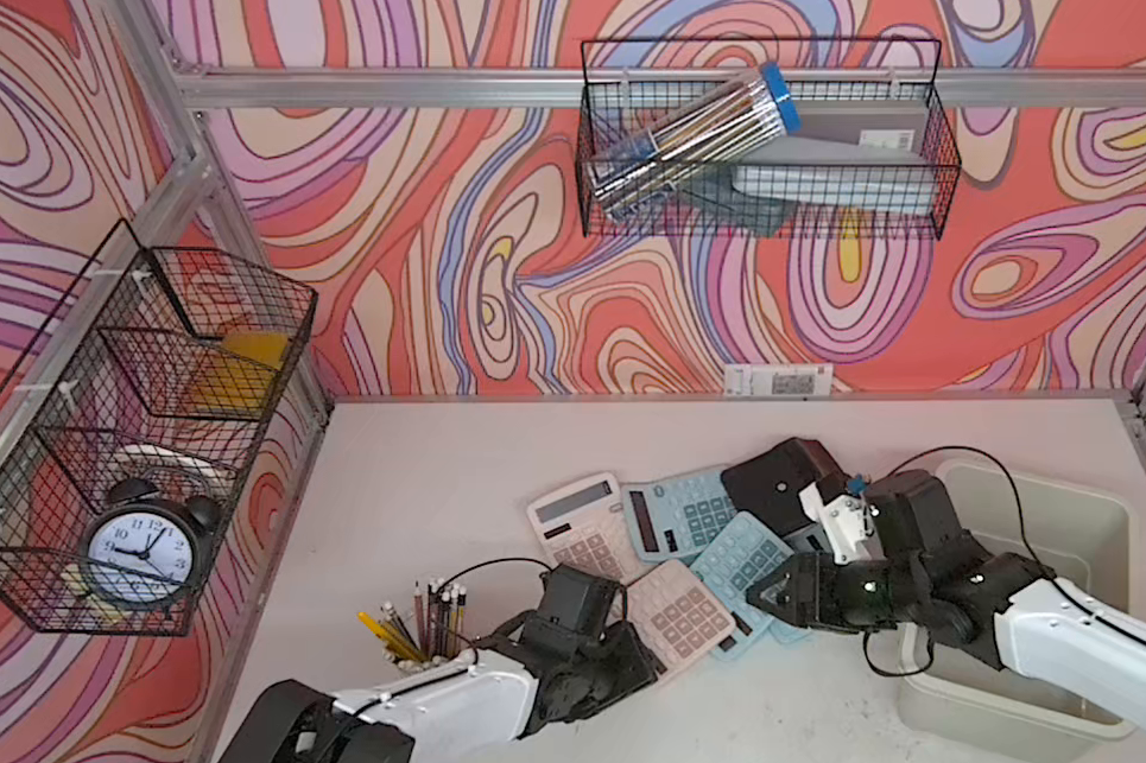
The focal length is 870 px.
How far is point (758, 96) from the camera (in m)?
0.798
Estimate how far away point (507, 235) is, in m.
1.074
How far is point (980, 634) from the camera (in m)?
0.635
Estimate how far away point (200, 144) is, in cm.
93.4
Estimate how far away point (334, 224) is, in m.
1.056
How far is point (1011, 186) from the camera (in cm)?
102.8
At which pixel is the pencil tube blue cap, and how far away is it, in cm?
(757, 113), 79.1 cm
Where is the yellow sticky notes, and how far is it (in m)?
(238, 382), 0.804 m
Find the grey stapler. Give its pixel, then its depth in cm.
(818, 175), 89.5 cm
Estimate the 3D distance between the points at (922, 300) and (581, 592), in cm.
66.8
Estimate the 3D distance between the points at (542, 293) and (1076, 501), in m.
0.695
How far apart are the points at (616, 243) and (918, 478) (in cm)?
55.4
